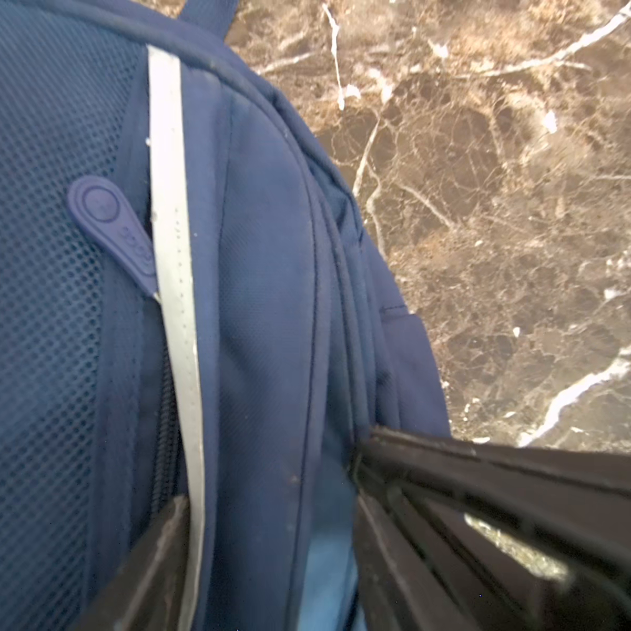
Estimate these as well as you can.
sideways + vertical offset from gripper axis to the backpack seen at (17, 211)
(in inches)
Roughly 2 inches left and 3 inches up.
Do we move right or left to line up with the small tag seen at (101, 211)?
That's left.
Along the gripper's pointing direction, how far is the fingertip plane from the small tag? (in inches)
1 inch more.
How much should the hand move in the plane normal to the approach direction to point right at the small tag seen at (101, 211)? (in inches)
Shift 2 inches left and 3 inches up.
